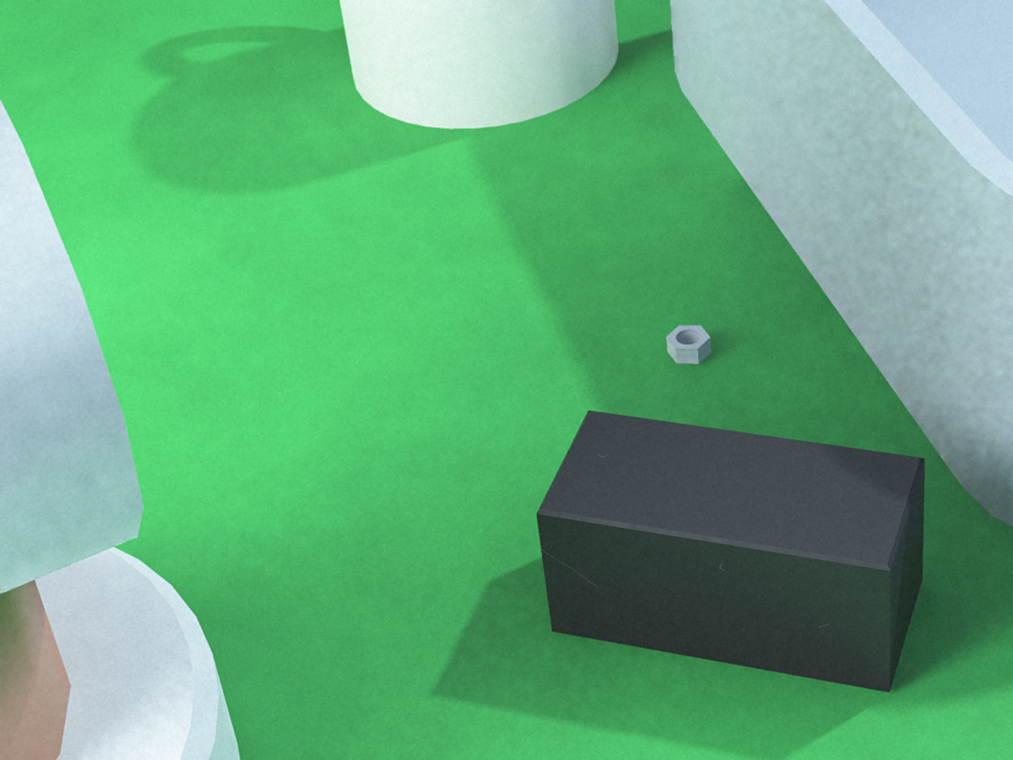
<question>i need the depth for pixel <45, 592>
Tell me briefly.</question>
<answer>Pixel <45, 592> sits about 43.1 cm away.</answer>
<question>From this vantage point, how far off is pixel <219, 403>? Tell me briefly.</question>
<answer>Looks like 53.3 cm.</answer>
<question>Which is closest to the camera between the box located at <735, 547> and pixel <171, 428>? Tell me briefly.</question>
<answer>That's the box located at <735, 547>.</answer>
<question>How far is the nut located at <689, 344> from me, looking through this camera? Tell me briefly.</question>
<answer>Looks like 52.2 cm.</answer>
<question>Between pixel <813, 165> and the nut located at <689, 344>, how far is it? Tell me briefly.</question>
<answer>Estimated: 5.5 cm.</answer>
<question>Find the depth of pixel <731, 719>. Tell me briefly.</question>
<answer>Approximately 43.0 cm.</answer>
